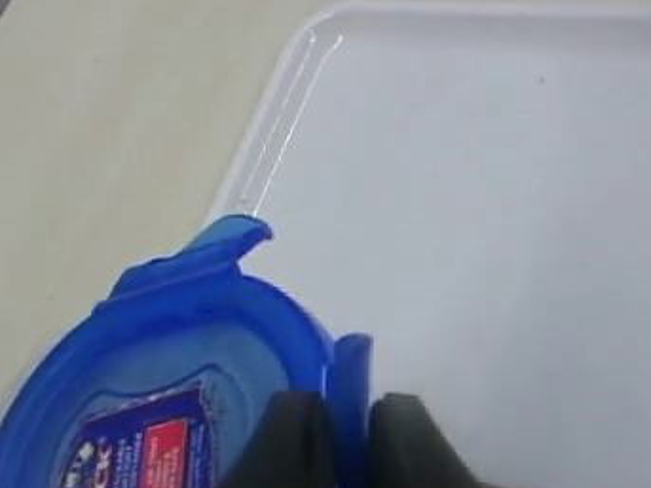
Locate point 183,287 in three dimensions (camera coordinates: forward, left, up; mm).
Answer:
(182, 28, -8)

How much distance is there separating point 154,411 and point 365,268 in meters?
0.216

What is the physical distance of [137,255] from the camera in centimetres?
45.1

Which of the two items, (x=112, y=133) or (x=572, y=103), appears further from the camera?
(x=112, y=133)

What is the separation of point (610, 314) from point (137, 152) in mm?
262

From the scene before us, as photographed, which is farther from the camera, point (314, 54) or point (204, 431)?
point (314, 54)

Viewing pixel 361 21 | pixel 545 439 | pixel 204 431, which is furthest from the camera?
pixel 361 21

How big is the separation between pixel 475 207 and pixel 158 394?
0.220m

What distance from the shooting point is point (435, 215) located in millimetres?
379

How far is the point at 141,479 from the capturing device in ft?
0.554

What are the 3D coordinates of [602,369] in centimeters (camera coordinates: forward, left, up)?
(31.9, -9.6, -4.3)

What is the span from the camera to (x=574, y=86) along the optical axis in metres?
0.375

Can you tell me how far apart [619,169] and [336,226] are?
12.0 centimetres

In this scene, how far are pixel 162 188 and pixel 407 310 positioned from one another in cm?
15.8

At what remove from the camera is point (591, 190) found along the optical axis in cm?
35.1

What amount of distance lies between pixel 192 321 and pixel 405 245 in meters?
0.211

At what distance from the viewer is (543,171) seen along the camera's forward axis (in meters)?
0.364

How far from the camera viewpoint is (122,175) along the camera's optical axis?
482mm

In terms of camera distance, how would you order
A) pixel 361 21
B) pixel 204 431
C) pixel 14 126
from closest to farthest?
pixel 204 431 < pixel 361 21 < pixel 14 126

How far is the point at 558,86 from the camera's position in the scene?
378 mm

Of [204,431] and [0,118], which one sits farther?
[0,118]

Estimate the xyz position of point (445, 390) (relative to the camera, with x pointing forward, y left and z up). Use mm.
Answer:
(344, -44, -54)

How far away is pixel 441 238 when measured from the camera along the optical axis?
1.223 feet
